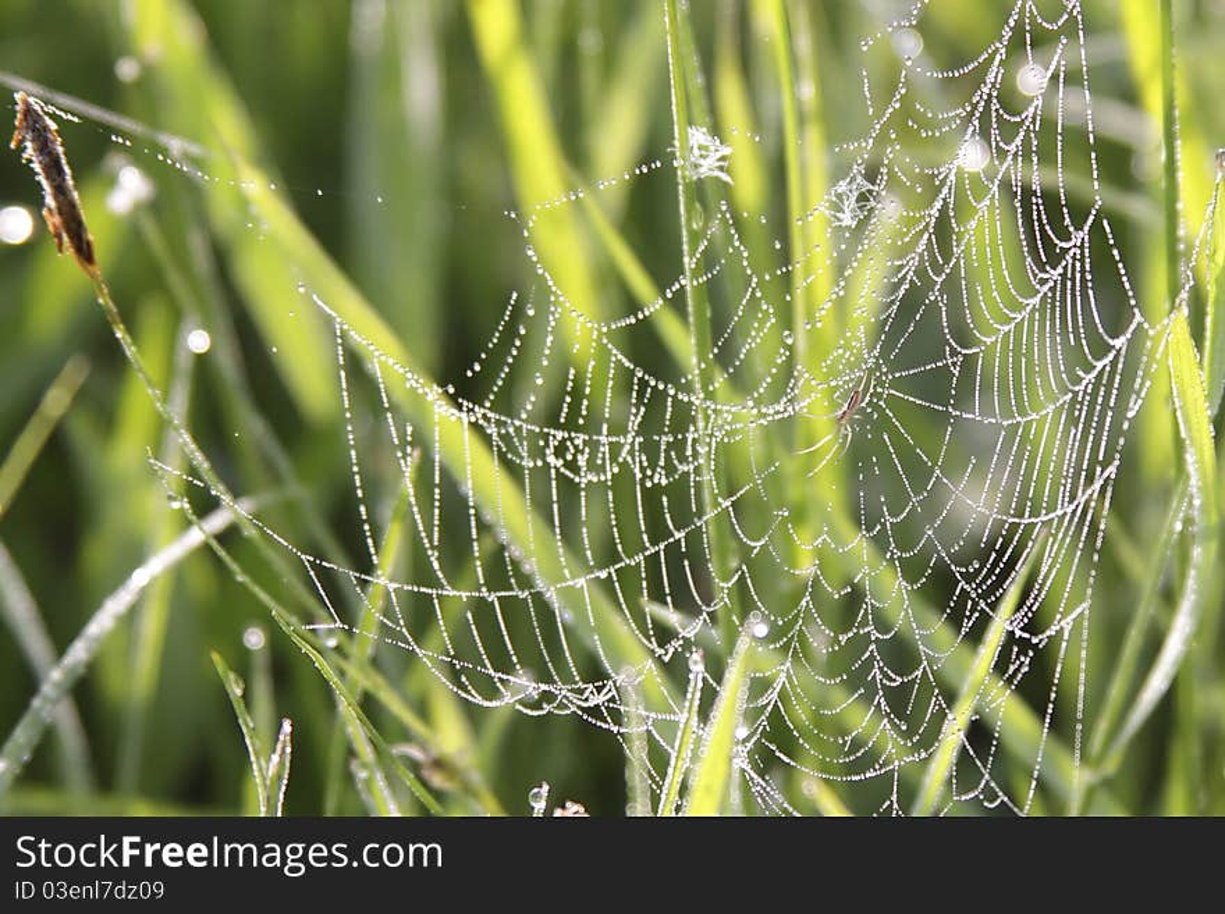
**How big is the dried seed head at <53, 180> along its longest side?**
2.3 cm.

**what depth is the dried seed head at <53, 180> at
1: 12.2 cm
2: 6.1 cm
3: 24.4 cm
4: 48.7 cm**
3

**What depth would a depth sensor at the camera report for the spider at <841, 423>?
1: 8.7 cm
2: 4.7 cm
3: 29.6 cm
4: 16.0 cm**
3

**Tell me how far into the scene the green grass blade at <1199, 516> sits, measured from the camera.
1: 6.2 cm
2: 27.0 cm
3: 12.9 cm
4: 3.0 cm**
2

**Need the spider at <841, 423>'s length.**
1.8 cm.

